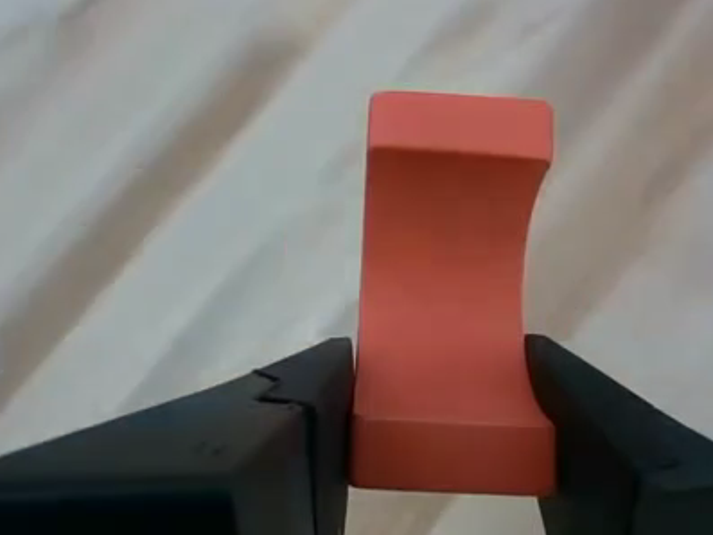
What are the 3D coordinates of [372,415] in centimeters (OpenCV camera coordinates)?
(0.3, 2.3, 9.2)

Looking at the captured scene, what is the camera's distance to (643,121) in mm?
248

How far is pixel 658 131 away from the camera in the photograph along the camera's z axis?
0.246 m

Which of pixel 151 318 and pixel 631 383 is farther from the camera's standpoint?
pixel 151 318

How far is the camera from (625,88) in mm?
254

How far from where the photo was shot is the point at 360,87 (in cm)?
27.9

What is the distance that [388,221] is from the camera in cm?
10.5

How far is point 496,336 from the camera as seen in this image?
0.099 metres

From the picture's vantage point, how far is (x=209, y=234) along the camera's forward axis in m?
0.272

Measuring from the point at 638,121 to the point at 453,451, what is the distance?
21.6 cm

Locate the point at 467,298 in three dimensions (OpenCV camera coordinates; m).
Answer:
(0.020, 0.006, 0.103)

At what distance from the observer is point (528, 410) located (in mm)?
88

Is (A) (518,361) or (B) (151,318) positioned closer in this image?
(A) (518,361)

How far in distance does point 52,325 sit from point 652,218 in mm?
271

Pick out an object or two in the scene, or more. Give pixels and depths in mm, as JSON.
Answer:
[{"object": "red-orange block", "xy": [455, 263], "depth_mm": 105}]

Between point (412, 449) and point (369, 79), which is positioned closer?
point (412, 449)

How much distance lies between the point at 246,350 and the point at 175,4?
193 mm

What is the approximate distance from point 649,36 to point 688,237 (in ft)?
0.318
